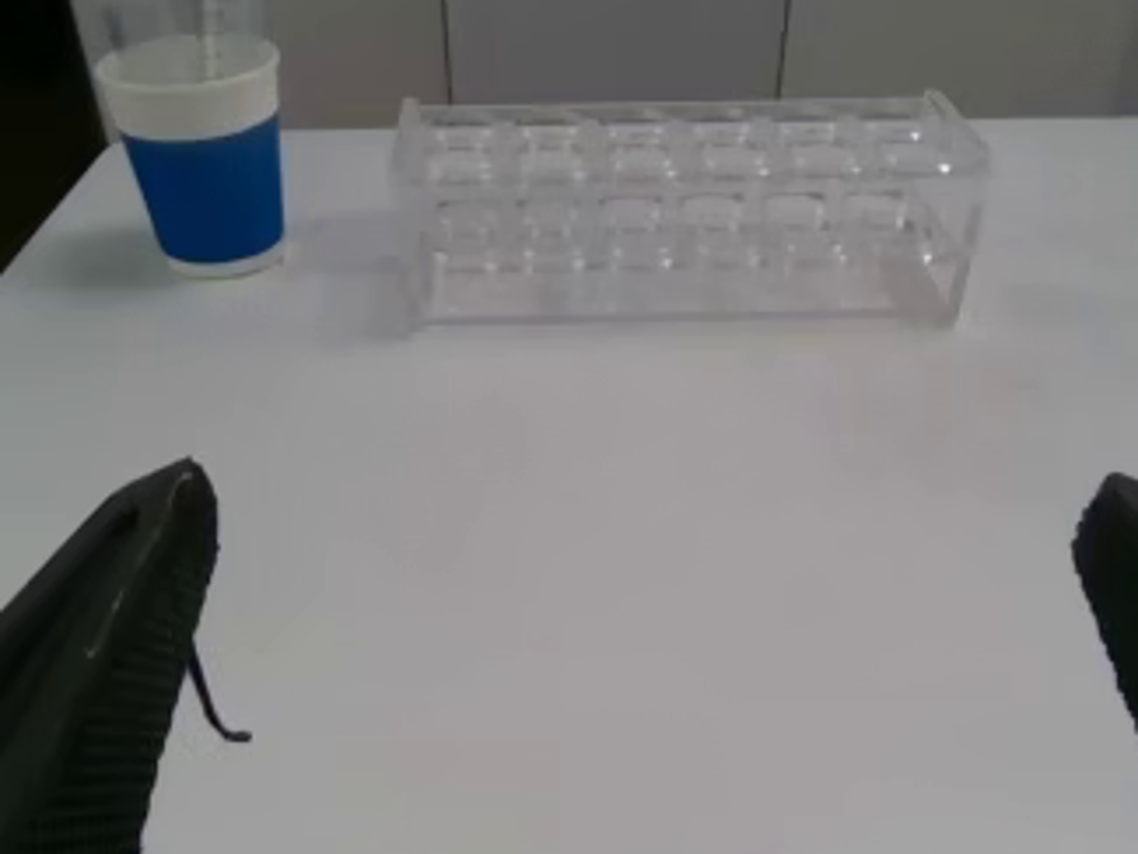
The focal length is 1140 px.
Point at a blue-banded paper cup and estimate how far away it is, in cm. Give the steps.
Location: (197, 127)
Opposite edges: (186, 36), (193, 274)
Span in the image = sqrt((193 - 186)**2 + (274 - 36)**2) = 238 px
Physical span ~ 10.2 cm
Depth = focal length * physical span / span in the image = 1140 * 10.2 / 238 = 48.9 cm
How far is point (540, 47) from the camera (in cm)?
132.2
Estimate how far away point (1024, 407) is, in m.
0.435
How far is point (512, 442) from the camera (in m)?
0.423
